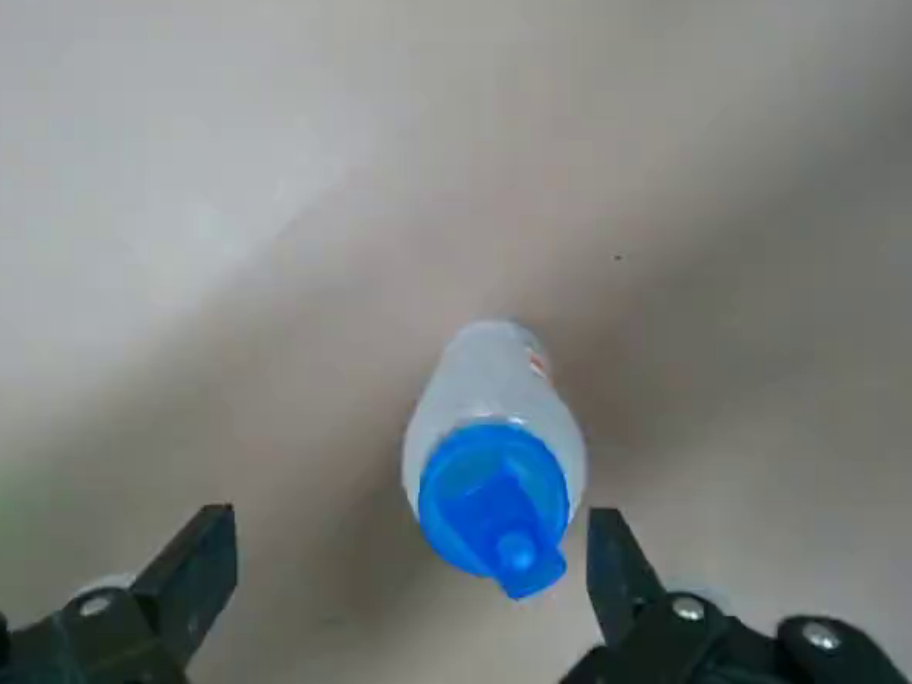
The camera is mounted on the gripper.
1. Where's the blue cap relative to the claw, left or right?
right
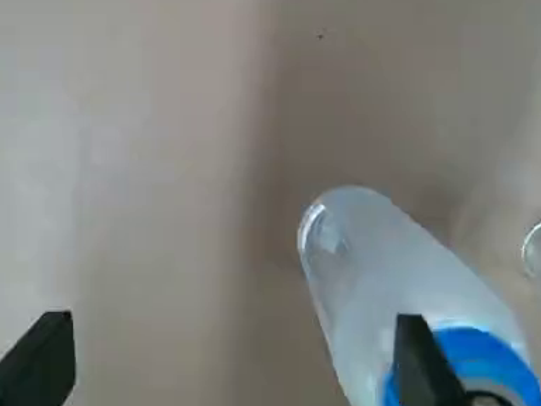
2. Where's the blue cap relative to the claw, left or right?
right
